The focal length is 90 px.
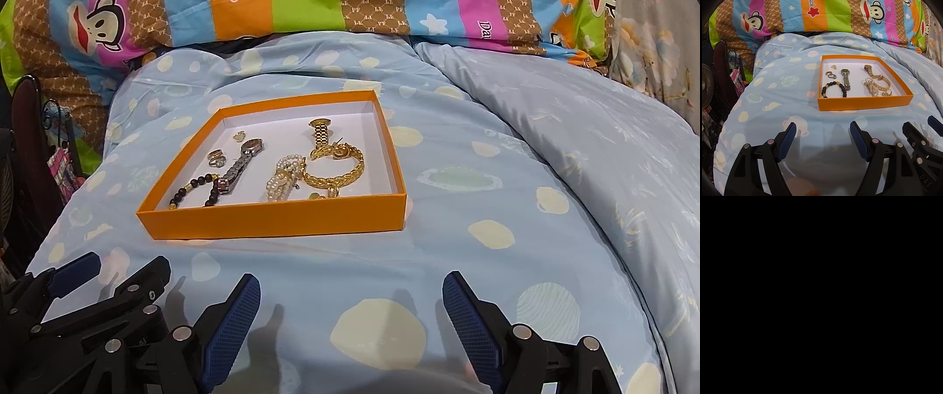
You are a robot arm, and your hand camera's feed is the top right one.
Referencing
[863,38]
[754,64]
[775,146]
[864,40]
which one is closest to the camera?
[775,146]

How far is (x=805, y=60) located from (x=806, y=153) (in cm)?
31.9

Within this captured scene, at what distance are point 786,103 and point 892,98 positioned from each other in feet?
0.691

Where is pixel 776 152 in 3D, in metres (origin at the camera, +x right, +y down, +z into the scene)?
(-0.040, 0.047, 0.062)

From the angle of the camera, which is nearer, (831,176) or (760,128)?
(831,176)

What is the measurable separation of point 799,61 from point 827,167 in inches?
13.68

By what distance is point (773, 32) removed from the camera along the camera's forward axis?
0.419 metres

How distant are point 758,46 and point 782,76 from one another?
483 millimetres

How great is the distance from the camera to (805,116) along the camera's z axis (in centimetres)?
15.8

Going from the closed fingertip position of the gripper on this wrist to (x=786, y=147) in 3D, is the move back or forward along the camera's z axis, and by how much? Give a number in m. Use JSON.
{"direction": "back", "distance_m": 0.053}

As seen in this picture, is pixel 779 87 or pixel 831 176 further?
pixel 779 87

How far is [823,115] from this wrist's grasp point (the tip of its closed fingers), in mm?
25

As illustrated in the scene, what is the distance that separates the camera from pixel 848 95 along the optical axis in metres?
0.186

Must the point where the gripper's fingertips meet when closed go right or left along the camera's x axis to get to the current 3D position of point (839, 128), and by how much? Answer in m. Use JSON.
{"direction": "right", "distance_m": 0.027}

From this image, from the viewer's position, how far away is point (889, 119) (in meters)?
0.132

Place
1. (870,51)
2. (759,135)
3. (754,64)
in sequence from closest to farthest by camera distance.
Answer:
(759,135) → (870,51) → (754,64)

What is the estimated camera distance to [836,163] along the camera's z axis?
0.099 metres

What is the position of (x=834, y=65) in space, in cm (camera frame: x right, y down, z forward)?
(3.8, -10.5, 28.2)

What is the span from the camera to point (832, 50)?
14.88 inches

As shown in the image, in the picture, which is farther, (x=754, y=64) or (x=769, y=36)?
(x=754, y=64)

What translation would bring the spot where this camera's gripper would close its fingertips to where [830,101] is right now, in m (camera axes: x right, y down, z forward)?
(0.013, -0.029, 0.014)

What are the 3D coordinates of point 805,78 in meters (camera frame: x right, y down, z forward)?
(-0.045, -0.051, 0.242)

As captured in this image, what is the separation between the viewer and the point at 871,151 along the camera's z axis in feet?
0.206

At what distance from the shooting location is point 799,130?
0.459 feet

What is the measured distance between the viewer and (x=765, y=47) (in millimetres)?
446

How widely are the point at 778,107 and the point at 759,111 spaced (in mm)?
53

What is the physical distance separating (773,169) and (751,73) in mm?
711
